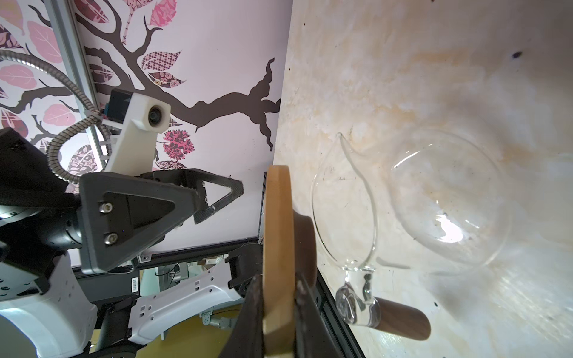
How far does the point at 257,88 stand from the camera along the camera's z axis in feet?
1.860

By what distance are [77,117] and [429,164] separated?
67.4cm

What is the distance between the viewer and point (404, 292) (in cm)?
21.9

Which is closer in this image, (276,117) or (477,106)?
(477,106)

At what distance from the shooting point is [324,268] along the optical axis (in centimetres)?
36.7

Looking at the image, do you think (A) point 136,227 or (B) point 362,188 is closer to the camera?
(A) point 136,227

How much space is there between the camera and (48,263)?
22.4 centimetres

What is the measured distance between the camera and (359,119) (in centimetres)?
26.9

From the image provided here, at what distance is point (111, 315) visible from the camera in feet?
1.195

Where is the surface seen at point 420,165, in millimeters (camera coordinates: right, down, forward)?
(139, -4, 196)

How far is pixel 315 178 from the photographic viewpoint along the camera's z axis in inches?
15.07

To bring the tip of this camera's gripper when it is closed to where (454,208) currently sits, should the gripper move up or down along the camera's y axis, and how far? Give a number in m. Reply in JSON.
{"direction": "up", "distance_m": 0.019}

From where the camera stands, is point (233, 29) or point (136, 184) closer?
point (136, 184)

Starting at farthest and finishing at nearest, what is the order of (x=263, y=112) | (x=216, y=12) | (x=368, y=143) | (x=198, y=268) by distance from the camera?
(x=198, y=268) > (x=263, y=112) > (x=216, y=12) > (x=368, y=143)

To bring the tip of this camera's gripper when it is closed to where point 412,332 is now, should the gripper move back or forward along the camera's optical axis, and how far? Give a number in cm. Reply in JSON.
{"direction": "forward", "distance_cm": 6.2}

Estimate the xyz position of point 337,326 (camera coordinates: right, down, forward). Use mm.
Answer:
(99, 242, 331)

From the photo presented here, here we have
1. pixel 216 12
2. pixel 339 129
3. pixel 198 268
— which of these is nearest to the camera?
pixel 339 129

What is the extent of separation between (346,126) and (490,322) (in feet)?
0.749

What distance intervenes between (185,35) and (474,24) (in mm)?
512

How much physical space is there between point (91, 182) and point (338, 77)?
0.311 m

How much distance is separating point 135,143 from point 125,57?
0.372 m

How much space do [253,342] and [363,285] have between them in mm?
114

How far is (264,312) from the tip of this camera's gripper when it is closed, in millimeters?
23

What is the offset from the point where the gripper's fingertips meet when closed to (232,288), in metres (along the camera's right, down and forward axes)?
(-0.082, 0.147, 0.264)

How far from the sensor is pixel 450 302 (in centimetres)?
17.7

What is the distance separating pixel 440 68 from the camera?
6.91 inches

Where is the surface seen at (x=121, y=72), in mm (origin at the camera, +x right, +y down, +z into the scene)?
(-353, -206, 452)
